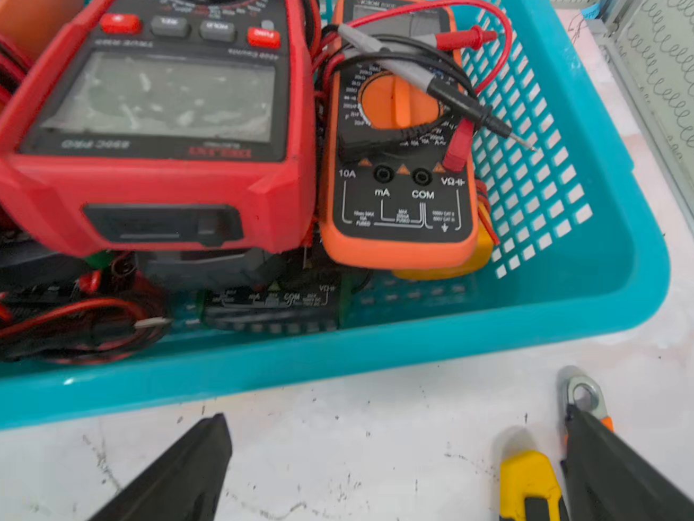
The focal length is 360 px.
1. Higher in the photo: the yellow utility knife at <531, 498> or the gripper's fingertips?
the gripper's fingertips
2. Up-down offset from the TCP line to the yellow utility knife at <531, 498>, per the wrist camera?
down: 100 mm
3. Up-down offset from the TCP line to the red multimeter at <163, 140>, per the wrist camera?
up: 65 mm
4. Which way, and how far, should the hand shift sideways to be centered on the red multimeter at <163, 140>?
left: 64 mm
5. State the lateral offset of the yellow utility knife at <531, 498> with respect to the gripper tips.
right: 69 mm
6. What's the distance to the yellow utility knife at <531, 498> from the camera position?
about 175 mm
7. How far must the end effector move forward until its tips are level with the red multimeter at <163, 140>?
about 36 mm
